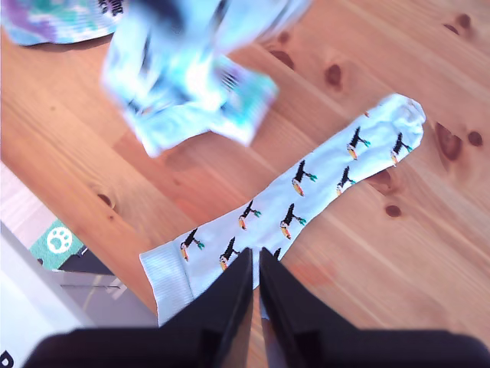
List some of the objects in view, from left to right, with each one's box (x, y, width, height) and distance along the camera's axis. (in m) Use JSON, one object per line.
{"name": "green paw print box", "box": [30, 220, 53, 50], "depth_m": 1.047}
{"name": "white toucan sock", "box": [140, 94, 286, 230], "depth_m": 0.315}

